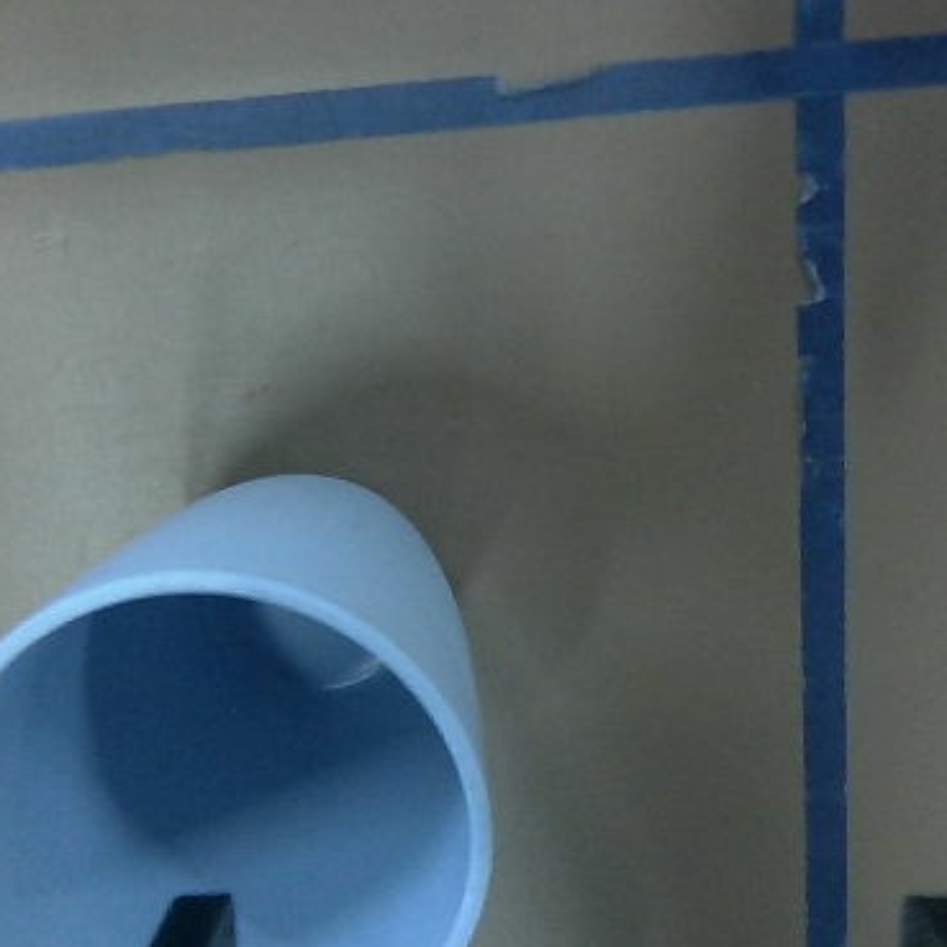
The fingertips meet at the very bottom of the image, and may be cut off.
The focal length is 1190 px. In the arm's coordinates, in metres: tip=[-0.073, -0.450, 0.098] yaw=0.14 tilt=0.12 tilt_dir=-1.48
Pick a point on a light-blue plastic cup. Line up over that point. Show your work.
Light-blue plastic cup: pixel (237, 714)
Spot straight below the gripper: (529, 649)
Offset right in the image ≈ -0.063 m
Offset up in the image ≈ -0.007 m
Image right, in the arm's axes = (cos(yaw), sin(yaw)) = (cos(0.14), sin(0.14)) = (0.990, 0.140)
Image up, in the arm's axes = (-sin(yaw), cos(yaw)) = (-0.140, 0.990)
Move = offset right · image right + offset up · image up = -0.063 · (0.990, 0.140) + (-0.007) · (-0.140, 0.990) = (-0.061, -0.016) m
New position = tip + move = (-0.073, -0.450) + (-0.061, -0.016) = (-0.134, -0.466) m
Length of the move = √((-0.061)² + (-0.016)²) = 0.063 m
Lined up before the move (within 0.02 m)? 0.063 ≥ 0.02, so no
